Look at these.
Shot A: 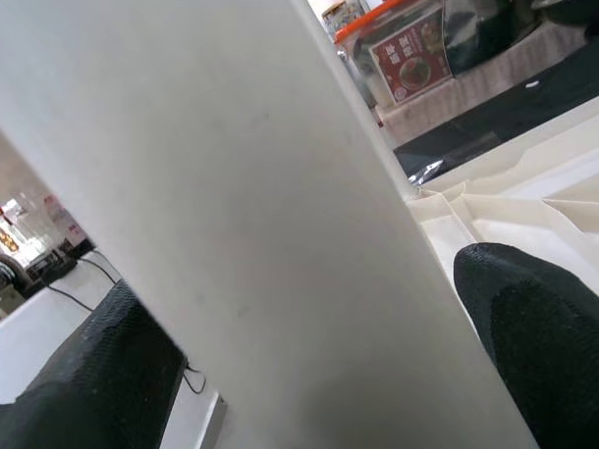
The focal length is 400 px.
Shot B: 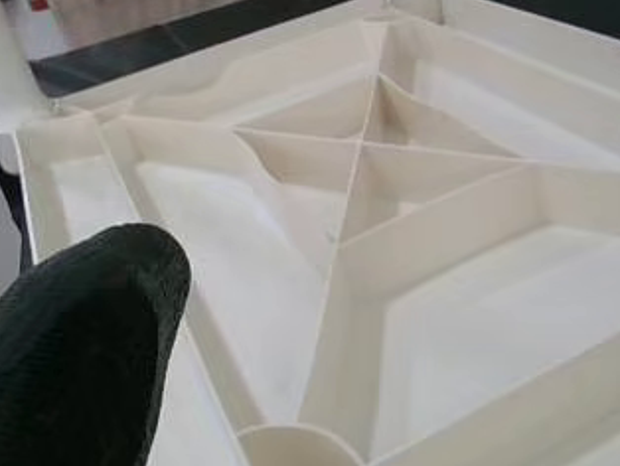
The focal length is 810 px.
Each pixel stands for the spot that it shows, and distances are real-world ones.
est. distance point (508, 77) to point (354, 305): 9 inches
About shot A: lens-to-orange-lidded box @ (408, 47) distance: 41 inches
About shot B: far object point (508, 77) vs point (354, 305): Point (508, 77)
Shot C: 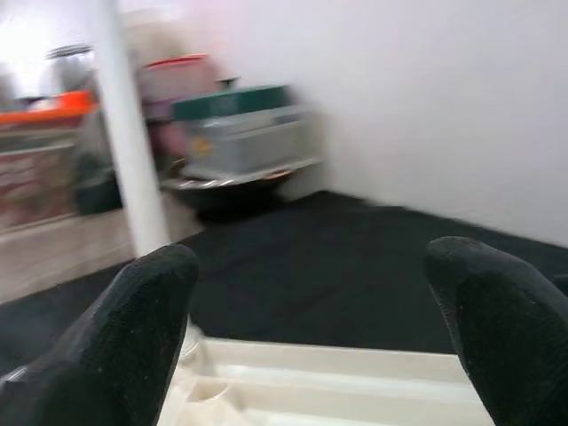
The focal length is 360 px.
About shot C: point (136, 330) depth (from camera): 3 inches
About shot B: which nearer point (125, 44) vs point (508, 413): Point (508, 413)
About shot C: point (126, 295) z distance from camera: 3 inches
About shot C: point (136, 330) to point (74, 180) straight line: 38 inches
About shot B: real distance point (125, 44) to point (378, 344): 23 inches
